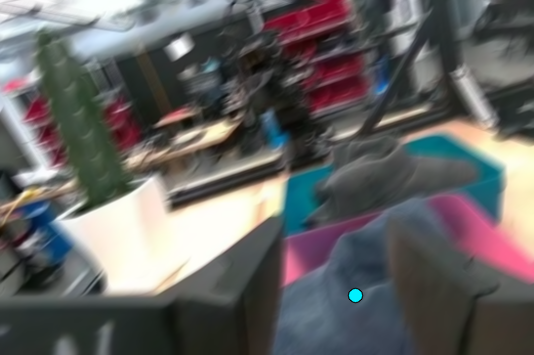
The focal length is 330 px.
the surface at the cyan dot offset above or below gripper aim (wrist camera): Down by 10.4 centimetres.
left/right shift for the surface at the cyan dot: Right by 2.4 centimetres.
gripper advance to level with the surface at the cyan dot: 9.3 centimetres.
